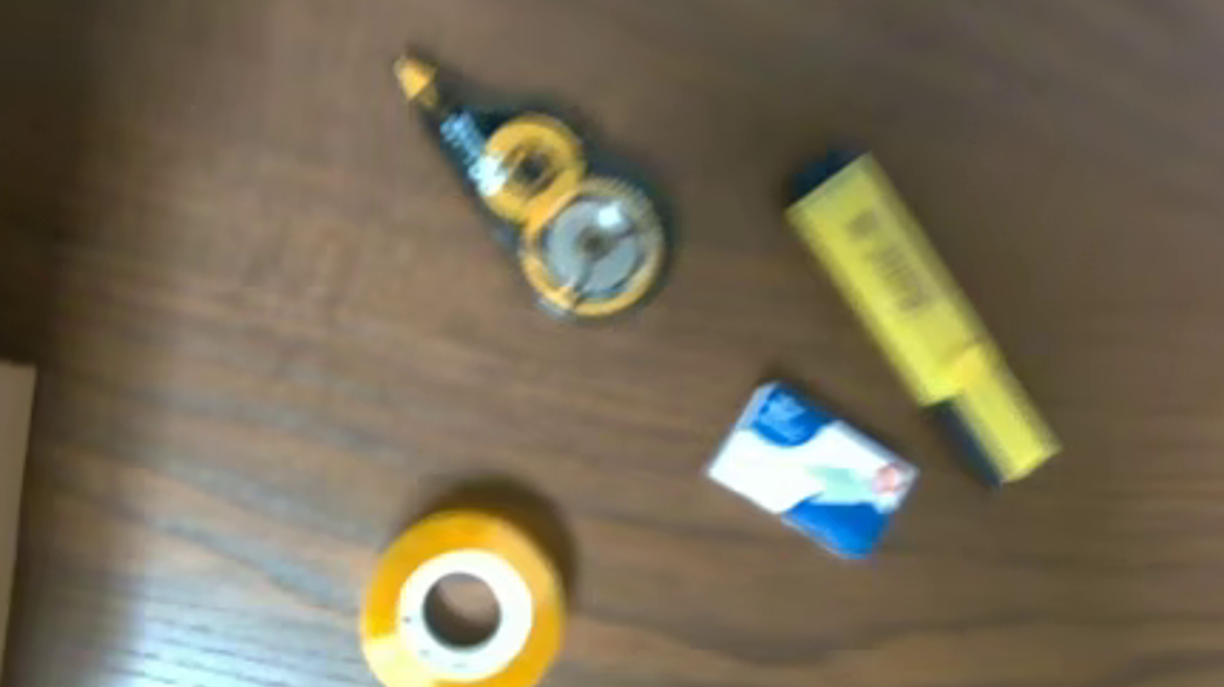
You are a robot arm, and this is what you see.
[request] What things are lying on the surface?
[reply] Correction tape, highlighter, blue-and-white packet, tape roll
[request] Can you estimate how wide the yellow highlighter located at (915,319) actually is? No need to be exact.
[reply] 3 centimeters.
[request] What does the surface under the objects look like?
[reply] Brown with a wood grain
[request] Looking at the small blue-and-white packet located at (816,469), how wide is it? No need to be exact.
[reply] 3 centimeters.
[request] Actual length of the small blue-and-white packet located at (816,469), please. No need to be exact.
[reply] 5 centimeters.
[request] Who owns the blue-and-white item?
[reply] I can't tell from the photo who owns it.
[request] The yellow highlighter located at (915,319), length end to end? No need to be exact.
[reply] 11 centimeters.
